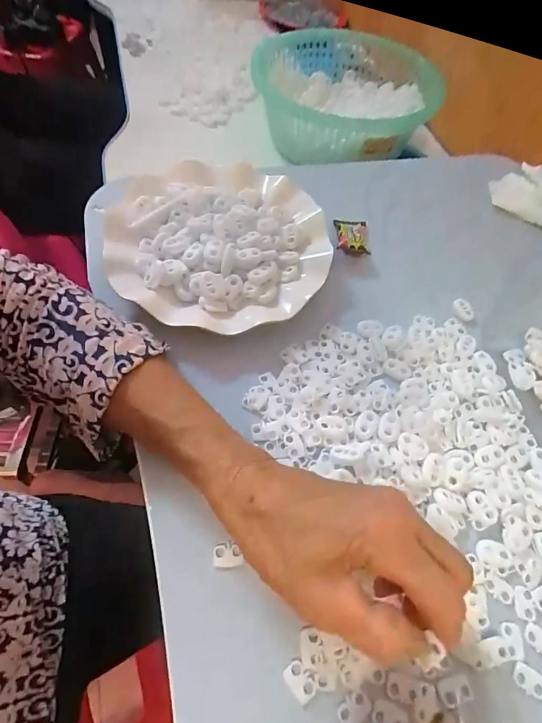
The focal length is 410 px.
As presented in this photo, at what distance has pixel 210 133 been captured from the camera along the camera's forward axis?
0.62 m

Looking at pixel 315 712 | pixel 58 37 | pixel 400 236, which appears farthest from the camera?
pixel 58 37

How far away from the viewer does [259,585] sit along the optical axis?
0.24 metres

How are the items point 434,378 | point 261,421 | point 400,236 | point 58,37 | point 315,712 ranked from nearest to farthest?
point 315,712, point 261,421, point 434,378, point 400,236, point 58,37

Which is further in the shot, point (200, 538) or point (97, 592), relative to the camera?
point (97, 592)

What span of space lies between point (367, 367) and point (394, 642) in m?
0.19

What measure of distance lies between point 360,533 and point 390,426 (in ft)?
0.40

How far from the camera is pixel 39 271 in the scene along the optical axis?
0.27m

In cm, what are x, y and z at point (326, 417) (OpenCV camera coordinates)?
(3.9, 4.0, 28.9)

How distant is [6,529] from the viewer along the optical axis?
34.0 cm

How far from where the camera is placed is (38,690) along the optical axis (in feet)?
0.94

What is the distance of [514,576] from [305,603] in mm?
159

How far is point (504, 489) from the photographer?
0.905ft

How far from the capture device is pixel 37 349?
0.840ft

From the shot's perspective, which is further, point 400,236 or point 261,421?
point 400,236

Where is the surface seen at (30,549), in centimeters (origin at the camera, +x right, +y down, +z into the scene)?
(-20.4, 15.9, 34.5)

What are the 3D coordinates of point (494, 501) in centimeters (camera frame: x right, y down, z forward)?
(14.9, 9.3, 27.2)

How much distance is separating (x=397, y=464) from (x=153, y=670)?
552 millimetres

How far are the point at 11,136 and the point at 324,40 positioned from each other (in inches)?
21.13

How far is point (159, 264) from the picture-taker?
31.8 cm

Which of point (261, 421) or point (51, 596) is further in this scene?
point (51, 596)

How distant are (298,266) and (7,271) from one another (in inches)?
8.32

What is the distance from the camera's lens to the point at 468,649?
23.0 cm
